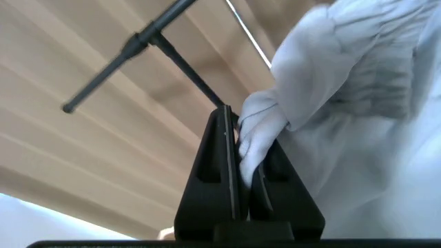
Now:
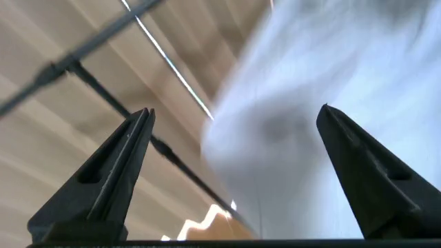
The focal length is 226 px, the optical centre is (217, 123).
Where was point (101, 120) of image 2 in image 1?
[173, 89]
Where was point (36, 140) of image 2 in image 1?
[118, 105]
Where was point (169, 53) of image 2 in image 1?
[245, 17]
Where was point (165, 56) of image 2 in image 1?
[241, 20]
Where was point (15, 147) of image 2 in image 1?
[102, 111]
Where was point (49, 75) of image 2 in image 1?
[134, 47]
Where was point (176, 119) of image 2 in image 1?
[246, 90]
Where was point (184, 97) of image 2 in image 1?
[256, 66]
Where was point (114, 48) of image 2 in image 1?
[188, 13]
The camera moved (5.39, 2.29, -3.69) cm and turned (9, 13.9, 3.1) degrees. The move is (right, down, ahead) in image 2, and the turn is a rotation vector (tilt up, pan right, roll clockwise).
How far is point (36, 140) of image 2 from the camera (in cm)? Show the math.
Match in image 1: (118, 105)
Lens distortion: small
With the camera's turn undone = (118, 105) rotated by (-9, -13.9, -3.1) degrees = (43, 149)
Parallax in y = 149 - 140 = 9 px, too small to triangulate
Depth by eye ≈ 71.9 cm
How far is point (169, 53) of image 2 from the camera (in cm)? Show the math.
Match in image 1: (245, 17)
Lens distortion: small
With the camera's turn undone = (245, 17) rotated by (-9, -13.9, -3.1) degrees = (185, 58)
Parallax in x = 185 - 169 = 16 px
Pixels from centre = 185 - 217 = -32 px
Depth = (focal length × move right - pixels from centre × move ahead) / parallax = (226 × 5.39 - (-32) × (-3.69)) / 16 = (1218.14 - 118.08) / 16 = 1100.06 / 16 = 68.8 cm
